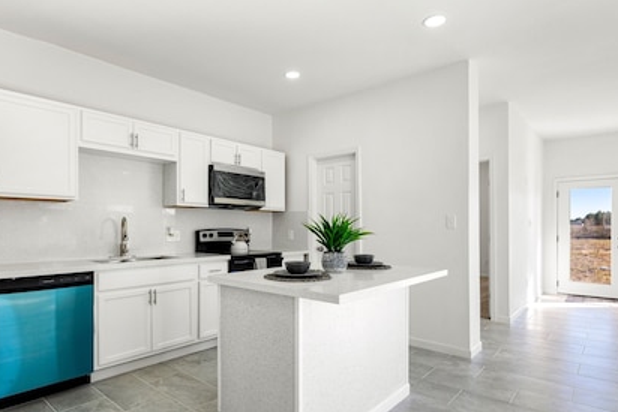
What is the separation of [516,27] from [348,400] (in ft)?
9.85

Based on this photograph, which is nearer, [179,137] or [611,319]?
[179,137]

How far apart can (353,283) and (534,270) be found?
5803 mm

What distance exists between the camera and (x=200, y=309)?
3460 millimetres

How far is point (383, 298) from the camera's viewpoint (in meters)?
2.44

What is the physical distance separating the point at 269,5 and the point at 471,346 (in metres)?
3.32

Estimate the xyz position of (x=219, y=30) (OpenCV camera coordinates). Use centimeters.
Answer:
(-71, -136, 299)

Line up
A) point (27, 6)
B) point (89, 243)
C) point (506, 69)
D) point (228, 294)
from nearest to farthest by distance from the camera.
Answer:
point (228, 294), point (27, 6), point (89, 243), point (506, 69)

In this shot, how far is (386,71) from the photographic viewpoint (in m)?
3.86

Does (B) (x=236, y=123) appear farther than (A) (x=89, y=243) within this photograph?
Yes

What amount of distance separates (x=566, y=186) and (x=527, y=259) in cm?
203

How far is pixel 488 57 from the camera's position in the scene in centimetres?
366

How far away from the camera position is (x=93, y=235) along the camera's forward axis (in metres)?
3.25

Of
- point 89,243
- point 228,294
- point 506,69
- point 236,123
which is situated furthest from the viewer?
point 236,123

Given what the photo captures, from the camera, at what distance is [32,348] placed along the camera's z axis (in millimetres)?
2355

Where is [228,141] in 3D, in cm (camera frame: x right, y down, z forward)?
(-91, -71, 419)

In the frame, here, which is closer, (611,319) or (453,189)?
(453,189)

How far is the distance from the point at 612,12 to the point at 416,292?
265 centimetres

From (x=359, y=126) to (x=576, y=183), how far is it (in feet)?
15.7

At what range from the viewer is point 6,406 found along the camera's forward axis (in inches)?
90.0

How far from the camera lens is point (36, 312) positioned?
7.81 ft

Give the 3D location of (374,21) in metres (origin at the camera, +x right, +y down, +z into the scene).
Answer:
(0.47, -1.36, 2.95)

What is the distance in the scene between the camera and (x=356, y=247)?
4388 mm
